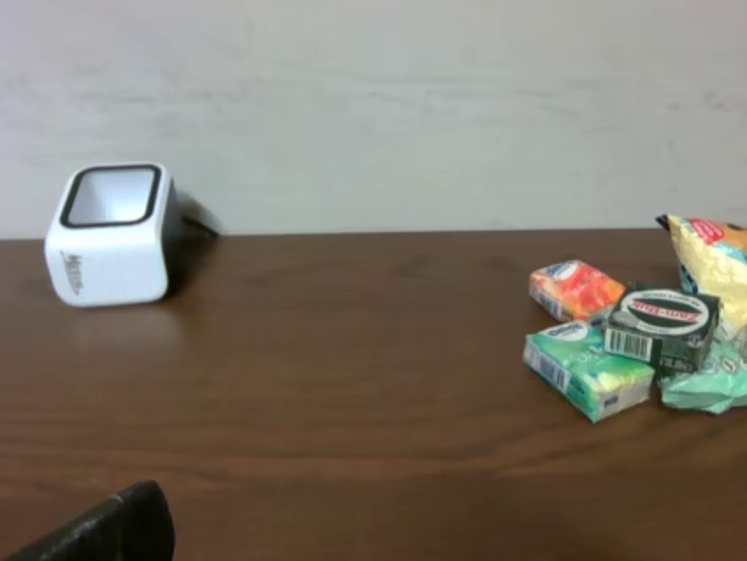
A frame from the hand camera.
will need to grip the green pack located at <603, 380>, how wide is it
About 0.042 m.

Could you estimate how far the green pack located at <603, 380> is from the camera?
About 0.357 m.

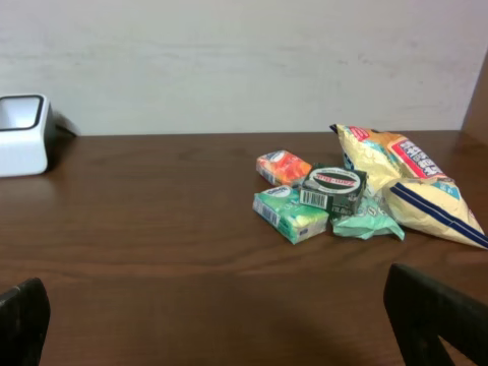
Could you estimate how far the yellow chip bag is from the camera?
About 0.343 m.

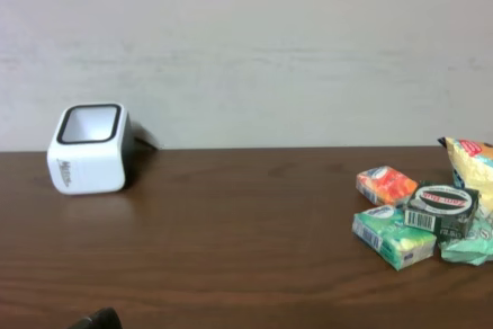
Could you estimate how far the green pack located at <402, 242> is from the camera?
About 0.357 m.

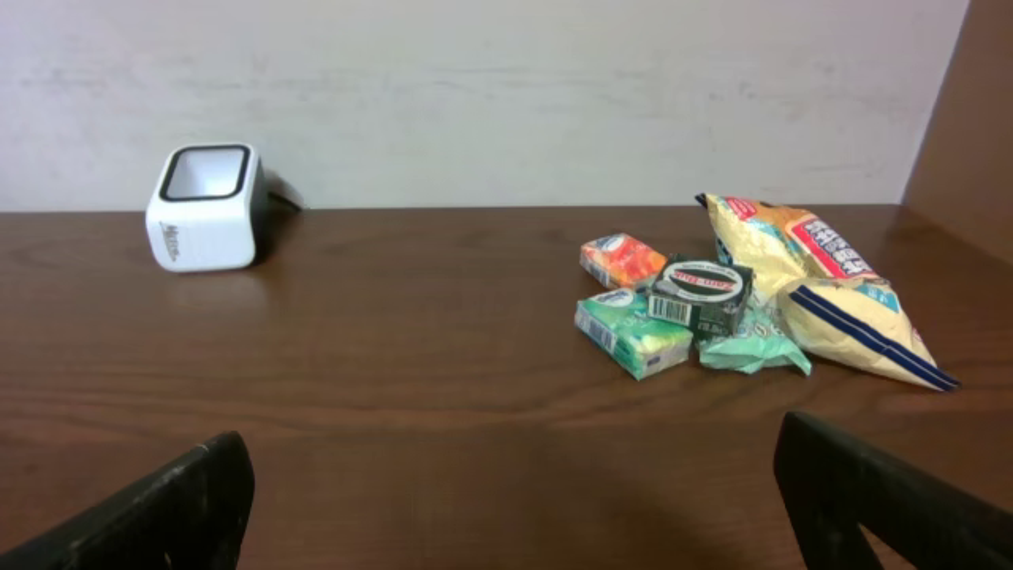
Could you estimate how far the yellow chip bag is from the camera?
About 0.341 m.

